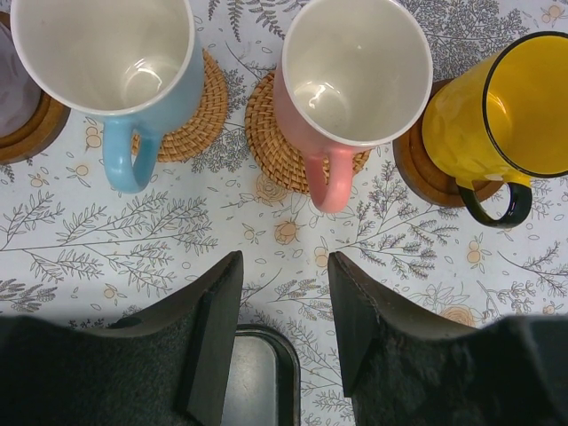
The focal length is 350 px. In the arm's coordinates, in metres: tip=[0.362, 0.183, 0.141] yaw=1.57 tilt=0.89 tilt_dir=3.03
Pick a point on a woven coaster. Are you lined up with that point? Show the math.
Woven coaster: pixel (182, 144)
Going straight down, the gripper lands at: (267, 241)
Error right in the image ≈ -0.066 m
Error up in the image ≈ 0.076 m
Image right, in the arm's axes = (cos(yaw), sin(yaw)) = (cos(1.57), sin(1.57)) = (0.001, 1.000)
Image up, in the arm's axes = (-sin(yaw), cos(yaw)) = (-1.000, 0.001)
Move = error right × image right + error up × image up = -0.066 × (0.001, 1.000) + 0.076 × (-1.000, 0.001) = (-0.076, -0.066) m
Goal = tip + move = (0.362, 0.183) + (-0.076, -0.066) = (0.286, 0.117) m
Length of the move = √((-0.076)² + (-0.066)²) = 0.101 m
Lined up (within 0.02 m)? 0.101 ≥ 0.02, so no
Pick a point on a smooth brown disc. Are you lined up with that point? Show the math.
Smooth brown disc: pixel (432, 185)
Going straight down, the gripper lands at: (267, 241)
Error right in the image ≈ 0.138 m
Error up in the image ≈ 0.045 m
Image right, in the arm's axes = (cos(yaw), sin(yaw)) = (cos(1.57), sin(1.57)) = (0.001, 1.000)
Image up, in the arm's axes = (-sin(yaw), cos(yaw)) = (-1.000, 0.001)
Move = error right × image right + error up × image up = 0.138 × (0.001, 1.000) + 0.045 × (-1.000, 0.001) = (-0.045, 0.138) m
Goal = tip + move = (0.362, 0.183) + (-0.045, 0.138) = (0.317, 0.321) m
Length of the move = √((-0.045)² + 0.138²) = 0.145 m
Lined up (within 0.02 m)? 0.145 ≥ 0.02, so no
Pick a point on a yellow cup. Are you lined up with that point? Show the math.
Yellow cup: pixel (482, 126)
Going straight down, the gripper lands at: (267, 241)
Error right in the image ≈ 0.124 m
Error up in the image ≈ 0.072 m
Image right, in the arm's axes = (cos(yaw), sin(yaw)) = (cos(1.57), sin(1.57)) = (0.001, 1.000)
Image up, in the arm's axes = (-sin(yaw), cos(yaw)) = (-1.000, 0.001)
Move = error right × image right + error up × image up = 0.124 × (0.001, 1.000) + 0.072 × (-1.000, 0.001) = (-0.072, 0.124) m
Goal = tip + move = (0.362, 0.183) + (-0.072, 0.124) = (0.290, 0.307) m
Length of the move = √((-0.072)² + 0.124²) = 0.143 m
Lined up (within 0.02 m)? 0.143 ≥ 0.02, so no
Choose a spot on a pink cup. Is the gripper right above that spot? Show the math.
Pink cup: pixel (353, 77)
Going straight down, the gripper lands at: (267, 241)
Error right in the image ≈ 0.059 m
Error up in the image ≈ 0.118 m
Image right, in the arm's axes = (cos(yaw), sin(yaw)) = (cos(1.57), sin(1.57)) = (0.001, 1.000)
Image up, in the arm's axes = (-sin(yaw), cos(yaw)) = (-1.000, 0.001)
Move = error right × image right + error up × image up = 0.059 × (0.001, 1.000) + 0.118 × (-1.000, 0.001) = (-0.118, 0.059) m
Goal = tip + move = (0.362, 0.183) + (-0.118, 0.059) = (0.244, 0.242) m
Length of the move = √((-0.118)² + 0.059²) = 0.132 m
Lined up (within 0.02 m)? 0.132 ≥ 0.02, so no
